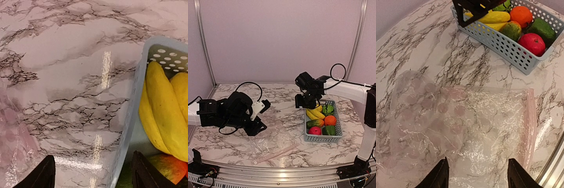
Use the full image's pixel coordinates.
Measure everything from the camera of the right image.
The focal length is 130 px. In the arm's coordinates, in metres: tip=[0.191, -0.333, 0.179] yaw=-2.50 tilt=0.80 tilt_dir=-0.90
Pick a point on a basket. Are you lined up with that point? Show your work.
Basket: pixel (505, 47)
Going straight down, the gripper lands at: (481, 152)
Gap right in the image ≈ 0.065 m
Gap up in the image ≈ 0.229 m
Image right, in the arm's axes = (cos(yaw), sin(yaw)) = (cos(-2.50), sin(-2.50)) = (-0.801, -0.598)
Image up, in the arm's axes = (-sin(yaw), cos(yaw)) = (0.598, -0.801)
Move = gap right · image right + gap up · image up = 0.065 · (-0.801, -0.598) + 0.229 · (0.598, -0.801) = (0.085, -0.222) m
Goal = tip + move = (0.191, -0.333) + (0.085, -0.222) = (0.276, -0.555) m
Length of the move = √(0.085² + (-0.222)²) = 0.238 m
Lined up (within 0.02 m)? 0.238 ≥ 0.02, so no
